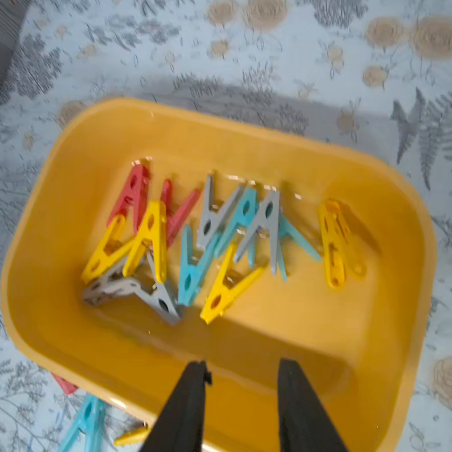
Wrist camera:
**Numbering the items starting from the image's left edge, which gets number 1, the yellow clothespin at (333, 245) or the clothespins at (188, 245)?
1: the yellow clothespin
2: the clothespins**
2

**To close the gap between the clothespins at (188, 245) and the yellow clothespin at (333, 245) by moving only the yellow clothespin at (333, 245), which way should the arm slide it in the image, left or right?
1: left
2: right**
1

